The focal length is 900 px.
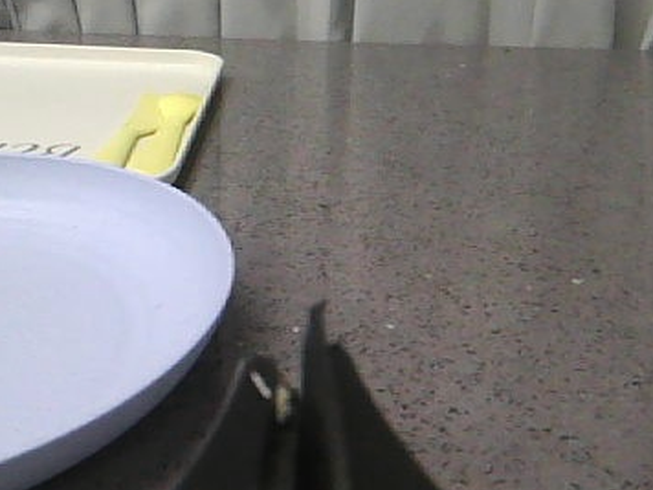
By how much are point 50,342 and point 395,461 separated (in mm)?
243

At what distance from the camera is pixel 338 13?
0.752 meters

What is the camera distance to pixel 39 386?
28.6 cm

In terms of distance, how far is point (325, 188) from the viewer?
449 millimetres

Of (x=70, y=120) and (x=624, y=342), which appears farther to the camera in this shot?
(x=70, y=120)

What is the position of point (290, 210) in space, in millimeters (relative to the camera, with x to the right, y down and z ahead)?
(-17, -16, 424)

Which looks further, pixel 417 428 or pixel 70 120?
pixel 70 120

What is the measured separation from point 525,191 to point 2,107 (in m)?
0.316

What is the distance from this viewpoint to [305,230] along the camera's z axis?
0.403 meters

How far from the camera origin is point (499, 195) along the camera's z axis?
45.0 cm

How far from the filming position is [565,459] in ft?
0.887

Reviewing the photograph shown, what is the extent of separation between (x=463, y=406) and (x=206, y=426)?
8.0 cm

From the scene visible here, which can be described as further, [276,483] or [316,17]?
[316,17]

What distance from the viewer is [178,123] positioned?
20.16 inches

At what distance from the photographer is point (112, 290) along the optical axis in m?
0.335

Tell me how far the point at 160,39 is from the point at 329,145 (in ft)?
0.963

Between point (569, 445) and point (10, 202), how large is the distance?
24.5 centimetres

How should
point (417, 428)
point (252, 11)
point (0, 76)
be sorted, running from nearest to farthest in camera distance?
1. point (417, 428)
2. point (0, 76)
3. point (252, 11)

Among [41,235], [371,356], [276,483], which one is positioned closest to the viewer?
[276,483]

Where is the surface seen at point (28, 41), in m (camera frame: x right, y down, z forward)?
(-0.241, -0.164, 0.711)

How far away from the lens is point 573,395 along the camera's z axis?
29.9 centimetres

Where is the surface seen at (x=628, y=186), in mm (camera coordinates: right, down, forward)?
(152, -30, 467)

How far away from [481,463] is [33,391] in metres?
0.137
